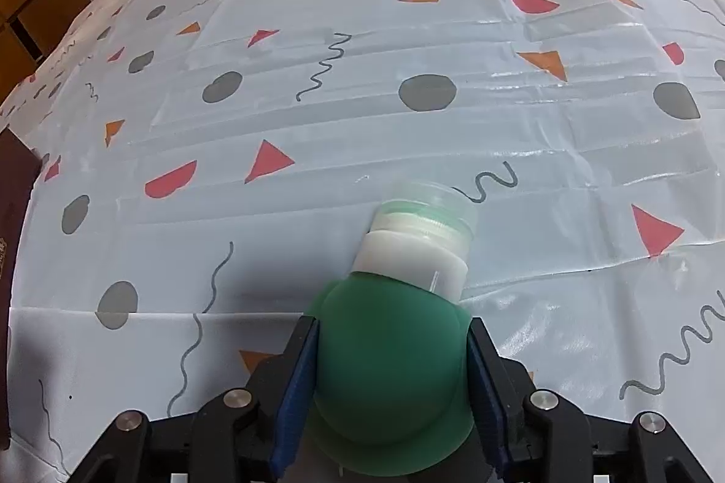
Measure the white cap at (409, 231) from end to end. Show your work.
Actual span: about 3.3 cm
Endpoints: (373, 220), (468, 250)
Apparent span = sqrt((468 - 373)^2 + (250 - 220)^2) = 100 px
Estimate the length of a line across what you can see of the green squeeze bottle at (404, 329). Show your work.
Actual span: about 4.2 cm
Endpoints: (319, 328), (466, 330)
Apparent span = sqrt((466 - 319)^2 + (330 - 328)^2) = 147 px
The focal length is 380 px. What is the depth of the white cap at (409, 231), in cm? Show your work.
Depth = focal length * actual span / apparent span = 380 * 3.3 / 100 = 12.5 cm
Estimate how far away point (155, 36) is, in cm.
31.3
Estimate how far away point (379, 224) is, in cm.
12.3
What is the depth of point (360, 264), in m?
0.116
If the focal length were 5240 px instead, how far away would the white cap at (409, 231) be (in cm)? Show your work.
Depth = focal length * actual span / apparent span = 5240 * 3.3 / 100 = 172.9 cm
